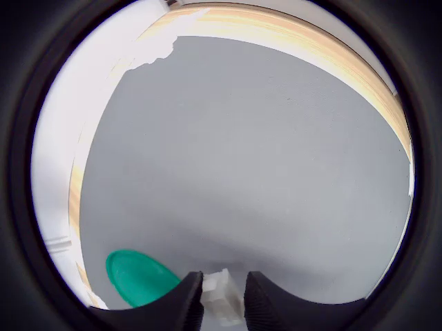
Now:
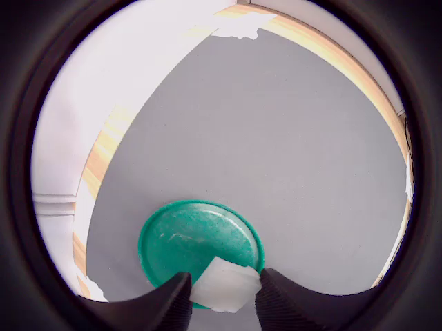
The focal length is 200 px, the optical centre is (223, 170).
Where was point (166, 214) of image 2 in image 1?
[112, 256]
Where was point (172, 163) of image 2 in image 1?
[106, 217]
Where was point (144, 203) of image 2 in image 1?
[101, 246]
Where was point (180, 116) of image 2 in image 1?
[104, 176]
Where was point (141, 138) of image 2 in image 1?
[88, 197]
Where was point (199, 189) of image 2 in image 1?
[126, 239]
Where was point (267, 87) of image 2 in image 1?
[167, 124]
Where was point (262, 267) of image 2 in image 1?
hidden
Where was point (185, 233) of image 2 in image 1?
[126, 270]
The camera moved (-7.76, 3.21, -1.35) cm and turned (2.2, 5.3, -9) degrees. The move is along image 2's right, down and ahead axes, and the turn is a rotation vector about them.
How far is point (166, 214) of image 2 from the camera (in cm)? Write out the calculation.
In image 1: (112, 256)
Lens distortion: too large to triangulate
Depth ≈ 11.9 cm
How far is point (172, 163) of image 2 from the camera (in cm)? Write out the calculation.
In image 1: (106, 217)
Lens distortion: too large to triangulate
Depth ≈ 12.8 cm
